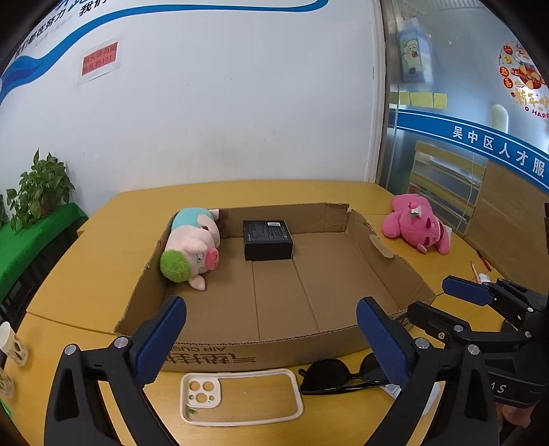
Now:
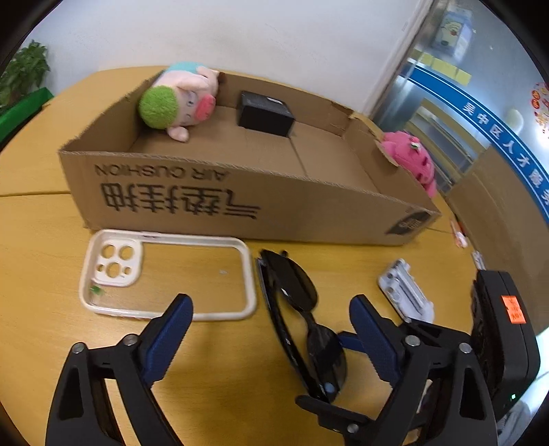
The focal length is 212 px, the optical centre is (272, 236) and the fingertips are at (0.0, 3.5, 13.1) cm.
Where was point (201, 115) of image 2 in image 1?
[211, 265]
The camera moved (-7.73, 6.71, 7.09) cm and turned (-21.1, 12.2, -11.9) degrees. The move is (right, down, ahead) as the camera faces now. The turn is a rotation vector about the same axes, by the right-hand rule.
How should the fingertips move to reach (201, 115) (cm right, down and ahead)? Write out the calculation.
Same point in image 1: (211, 265)
Lens distortion: too large to triangulate
Depth by eye ≈ 25.8 cm
Right of the camera ≈ -10.2 cm
Down from the camera ≈ -17.6 cm
Offset = (right, down, depth) - fingertips = (-10.2, -17.6, 25.8) - (0.0, 3.5, 13.1) = (-10.2, -21.1, 12.7) cm
Is that point where the fingertips would close? no
